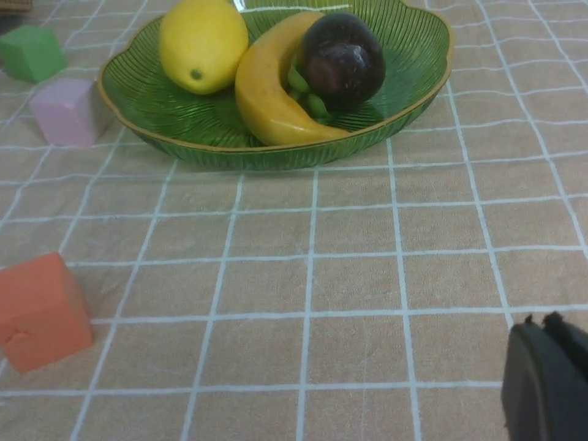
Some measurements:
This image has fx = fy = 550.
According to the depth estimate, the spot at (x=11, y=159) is 40.3 cm from the camera.
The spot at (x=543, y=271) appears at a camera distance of 26.9 cm.
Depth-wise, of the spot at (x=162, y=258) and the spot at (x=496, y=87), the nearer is the spot at (x=162, y=258).
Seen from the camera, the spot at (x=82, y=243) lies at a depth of 32.8 cm.
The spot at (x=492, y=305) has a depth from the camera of 25.9 cm.
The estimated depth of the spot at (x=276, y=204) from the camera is 33.2 cm.
